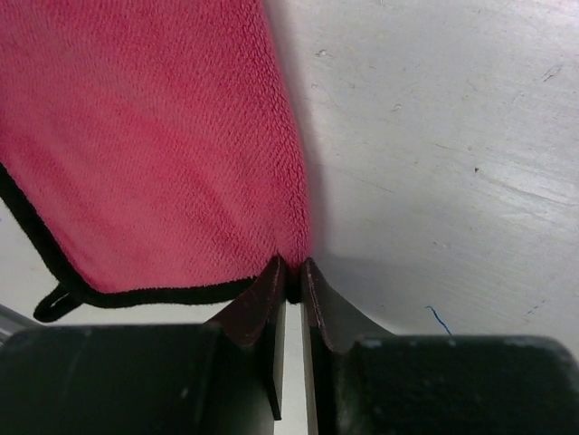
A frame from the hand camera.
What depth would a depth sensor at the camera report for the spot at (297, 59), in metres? 0.117
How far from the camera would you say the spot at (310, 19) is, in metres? 0.110
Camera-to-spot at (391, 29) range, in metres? 0.104
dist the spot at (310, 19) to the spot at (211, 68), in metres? 0.036
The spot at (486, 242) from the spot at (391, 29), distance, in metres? 0.077
